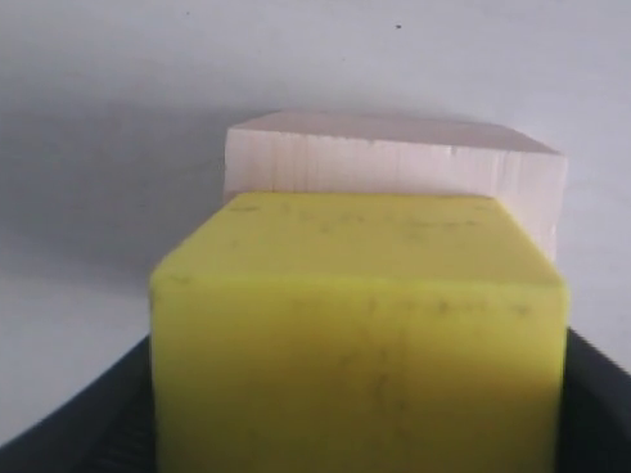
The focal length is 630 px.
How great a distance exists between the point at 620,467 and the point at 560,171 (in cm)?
8.3

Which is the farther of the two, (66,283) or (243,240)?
(66,283)

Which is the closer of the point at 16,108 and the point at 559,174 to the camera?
the point at 559,174

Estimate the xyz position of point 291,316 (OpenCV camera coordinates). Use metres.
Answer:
(-0.003, 0.011, 0.088)

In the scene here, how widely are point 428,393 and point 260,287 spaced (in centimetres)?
2.8

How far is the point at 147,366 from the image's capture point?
3.83 inches

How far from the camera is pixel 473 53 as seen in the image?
0.704ft

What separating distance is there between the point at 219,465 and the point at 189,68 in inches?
6.69

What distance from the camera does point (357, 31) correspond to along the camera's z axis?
0.219 m

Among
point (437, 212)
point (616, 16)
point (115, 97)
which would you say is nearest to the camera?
point (437, 212)

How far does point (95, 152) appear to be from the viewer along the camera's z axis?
246 mm

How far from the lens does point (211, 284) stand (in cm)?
8.8

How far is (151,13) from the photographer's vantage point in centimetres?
23.0

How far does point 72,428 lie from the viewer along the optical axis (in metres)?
0.081

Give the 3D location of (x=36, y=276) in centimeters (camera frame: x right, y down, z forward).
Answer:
(-11.1, 1.6, 26.4)

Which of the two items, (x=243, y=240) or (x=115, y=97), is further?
(x=115, y=97)

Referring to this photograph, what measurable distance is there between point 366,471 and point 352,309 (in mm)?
22

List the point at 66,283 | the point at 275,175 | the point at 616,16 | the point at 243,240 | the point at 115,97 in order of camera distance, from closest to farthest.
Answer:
the point at 243,240, the point at 275,175, the point at 616,16, the point at 115,97, the point at 66,283

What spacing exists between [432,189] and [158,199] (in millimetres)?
132

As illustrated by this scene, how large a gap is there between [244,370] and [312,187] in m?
0.068

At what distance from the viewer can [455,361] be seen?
0.289ft

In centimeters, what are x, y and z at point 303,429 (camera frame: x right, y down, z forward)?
(-0.1, 2.4, 8.1)

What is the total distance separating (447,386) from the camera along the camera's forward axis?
0.293ft
